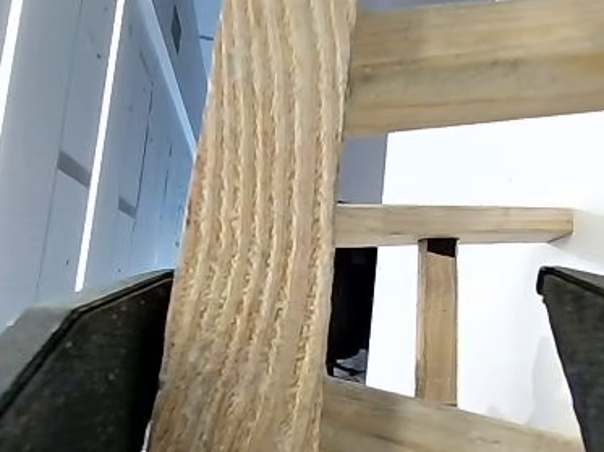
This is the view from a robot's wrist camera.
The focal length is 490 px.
Of pixel <554, 230> and pixel <292, 394>, the more distant from the viewpoint is pixel <554, 230>.
Pixel <264, 5> sits 10.0 cm from the camera.
The distance from the camera to pixel <527, 229> comes out to 29.0 cm.
Pixel <267, 400> lies at roughly 7.9 cm from the camera.
The distance between the lens and pixel <588, 281> is 8.1 cm.
The distance between the lens and pixel <289, 379> is 8.0 cm.
The distance separating pixel <264, 5> and pixel <554, 230> is roughly 27.0 cm.
